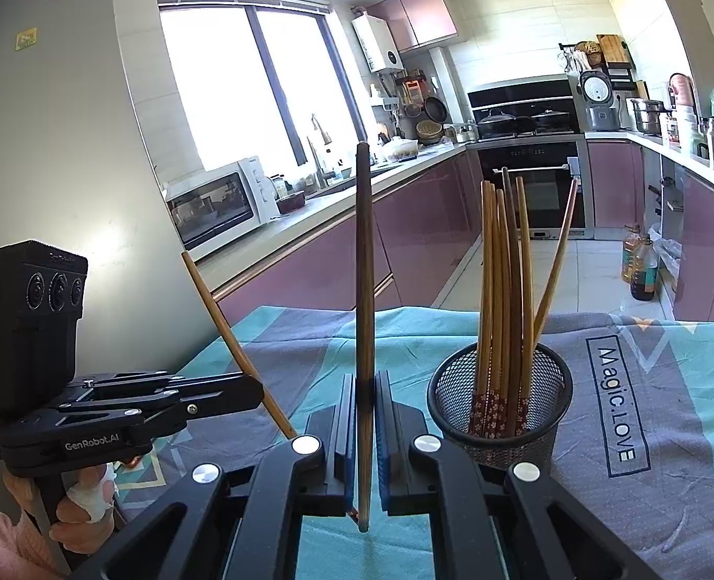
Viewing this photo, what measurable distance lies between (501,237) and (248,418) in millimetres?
313

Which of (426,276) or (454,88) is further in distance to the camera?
(454,88)

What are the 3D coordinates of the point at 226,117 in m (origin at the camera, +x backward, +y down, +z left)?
(-1.333, -0.858, 0.642)

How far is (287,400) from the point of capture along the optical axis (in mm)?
346

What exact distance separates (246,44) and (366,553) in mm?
2071

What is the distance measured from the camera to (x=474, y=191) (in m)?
2.140

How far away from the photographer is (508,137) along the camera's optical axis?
1819 millimetres

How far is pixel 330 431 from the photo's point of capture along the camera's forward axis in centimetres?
8.2

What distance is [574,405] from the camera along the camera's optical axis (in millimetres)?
214

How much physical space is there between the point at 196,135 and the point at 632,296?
2237mm

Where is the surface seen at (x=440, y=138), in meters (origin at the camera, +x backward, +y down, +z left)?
(-2.353, -1.234, -0.667)

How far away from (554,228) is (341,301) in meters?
1.748

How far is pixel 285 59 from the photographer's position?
1.596 m

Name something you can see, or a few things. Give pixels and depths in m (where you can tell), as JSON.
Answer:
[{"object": "microwave", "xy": [219, 207], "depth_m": 0.892}, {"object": "dark brown chopstick", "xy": [364, 277]}]

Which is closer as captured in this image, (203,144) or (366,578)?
(366,578)

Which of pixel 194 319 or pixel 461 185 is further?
pixel 461 185

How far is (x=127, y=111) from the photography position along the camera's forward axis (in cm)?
42.3

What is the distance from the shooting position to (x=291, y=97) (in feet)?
5.453
